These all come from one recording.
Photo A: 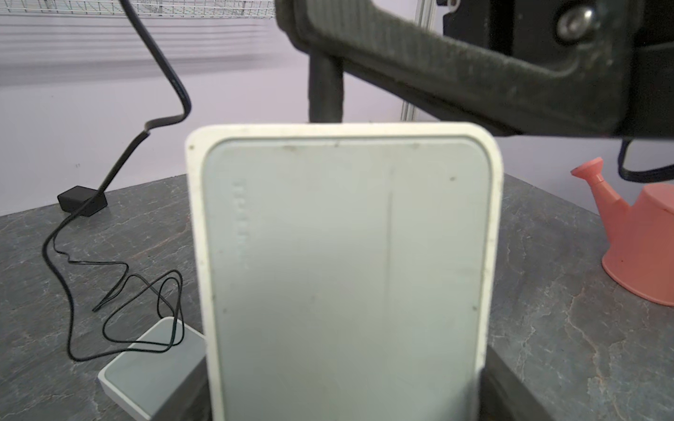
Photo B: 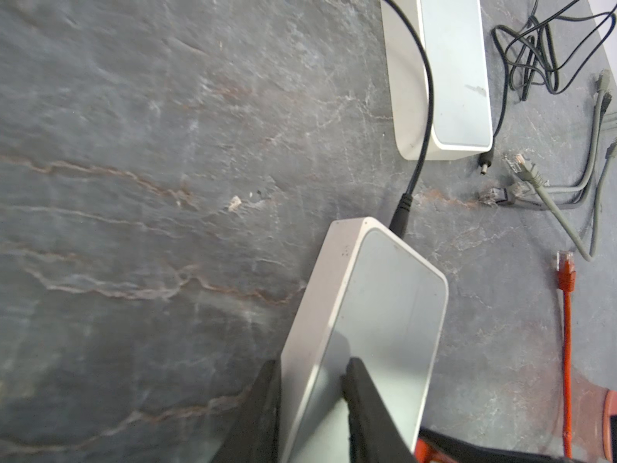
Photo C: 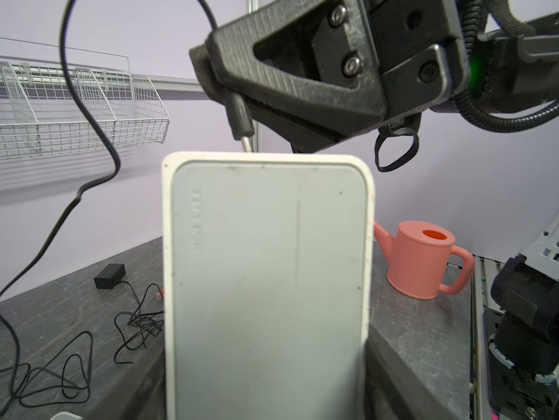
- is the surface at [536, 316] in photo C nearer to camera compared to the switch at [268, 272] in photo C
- no
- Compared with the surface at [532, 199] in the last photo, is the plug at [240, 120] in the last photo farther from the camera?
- no
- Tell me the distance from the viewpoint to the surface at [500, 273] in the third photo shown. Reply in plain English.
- 35.9 cm.
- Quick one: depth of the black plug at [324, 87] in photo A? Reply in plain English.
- That's 7.0 cm.
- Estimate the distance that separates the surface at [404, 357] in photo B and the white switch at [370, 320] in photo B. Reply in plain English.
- That's roughly 2.7 cm.
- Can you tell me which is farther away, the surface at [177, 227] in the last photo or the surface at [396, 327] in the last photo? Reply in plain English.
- I'd go with the surface at [396, 327] in the last photo.
